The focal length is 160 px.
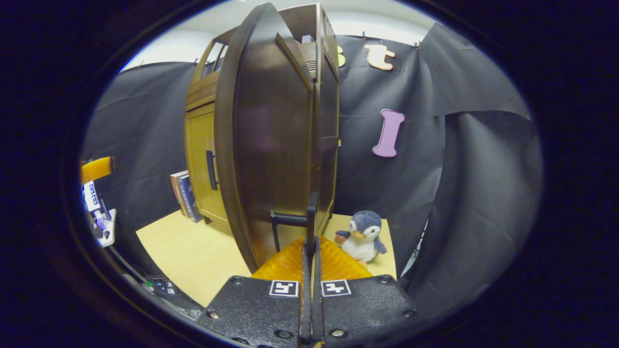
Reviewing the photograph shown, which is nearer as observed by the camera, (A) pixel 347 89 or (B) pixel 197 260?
(B) pixel 197 260

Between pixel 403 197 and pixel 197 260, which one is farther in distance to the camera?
pixel 403 197

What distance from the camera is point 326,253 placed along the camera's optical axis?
0.11 meters

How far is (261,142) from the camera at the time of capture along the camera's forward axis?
0.387ft

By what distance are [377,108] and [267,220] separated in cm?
85.7

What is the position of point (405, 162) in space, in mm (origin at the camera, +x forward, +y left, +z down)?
(756, -536, -95)

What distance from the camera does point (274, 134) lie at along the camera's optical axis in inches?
5.54

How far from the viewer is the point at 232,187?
8.4 centimetres

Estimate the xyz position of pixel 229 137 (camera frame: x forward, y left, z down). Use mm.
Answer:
(76, 46, -26)

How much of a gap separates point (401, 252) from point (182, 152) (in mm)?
1809

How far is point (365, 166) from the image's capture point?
2.717ft

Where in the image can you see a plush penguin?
[362, 236]

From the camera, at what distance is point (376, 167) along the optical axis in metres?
0.81

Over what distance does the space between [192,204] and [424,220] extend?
4.448 ft

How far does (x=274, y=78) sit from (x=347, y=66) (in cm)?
87.9

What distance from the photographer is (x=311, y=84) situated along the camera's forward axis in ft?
0.82

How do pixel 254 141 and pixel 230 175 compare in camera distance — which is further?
pixel 254 141

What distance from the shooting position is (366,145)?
0.79 meters
